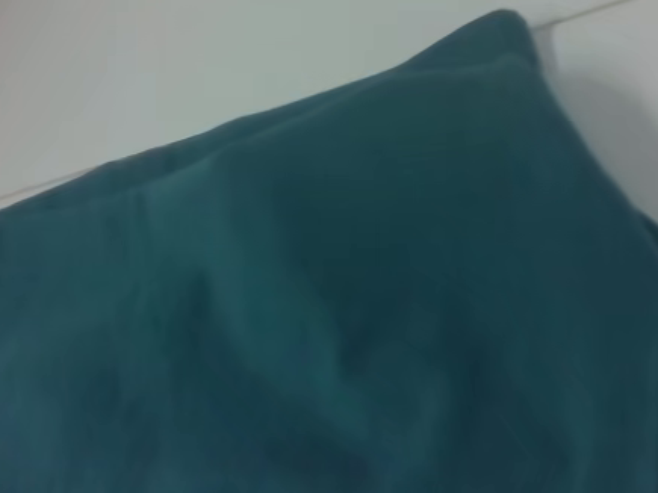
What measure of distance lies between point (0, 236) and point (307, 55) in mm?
153

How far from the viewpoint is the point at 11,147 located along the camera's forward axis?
447 mm

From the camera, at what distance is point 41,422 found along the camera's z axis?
12.47 inches

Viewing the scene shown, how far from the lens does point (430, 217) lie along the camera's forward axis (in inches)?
11.29

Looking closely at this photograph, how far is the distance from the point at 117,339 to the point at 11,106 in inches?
8.03

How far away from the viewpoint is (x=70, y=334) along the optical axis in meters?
0.333

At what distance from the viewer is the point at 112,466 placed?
0.956 ft

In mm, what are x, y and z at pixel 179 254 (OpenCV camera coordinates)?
(-54, 3, 331)

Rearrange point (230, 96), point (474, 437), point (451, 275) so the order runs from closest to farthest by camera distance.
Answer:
point (474, 437), point (451, 275), point (230, 96)

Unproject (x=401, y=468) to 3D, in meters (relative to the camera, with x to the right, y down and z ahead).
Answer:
(0.019, 0.059, 0.244)

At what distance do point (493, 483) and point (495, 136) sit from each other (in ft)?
0.368

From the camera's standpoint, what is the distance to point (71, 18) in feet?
1.642

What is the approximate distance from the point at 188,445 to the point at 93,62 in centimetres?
24.8

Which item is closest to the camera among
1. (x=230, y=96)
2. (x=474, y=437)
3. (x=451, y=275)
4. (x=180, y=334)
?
(x=474, y=437)

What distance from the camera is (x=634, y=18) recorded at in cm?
31.5

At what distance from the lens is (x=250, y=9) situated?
42.8 centimetres

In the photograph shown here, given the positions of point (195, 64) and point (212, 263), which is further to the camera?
point (195, 64)

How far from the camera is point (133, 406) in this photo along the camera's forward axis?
30.1 cm

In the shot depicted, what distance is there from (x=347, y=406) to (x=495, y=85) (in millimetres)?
116

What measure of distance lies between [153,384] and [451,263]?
0.348ft

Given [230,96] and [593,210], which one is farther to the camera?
[230,96]

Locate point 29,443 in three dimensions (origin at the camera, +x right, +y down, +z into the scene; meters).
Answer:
(-0.103, 0.068, 0.315)

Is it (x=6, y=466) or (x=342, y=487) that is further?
(x=6, y=466)
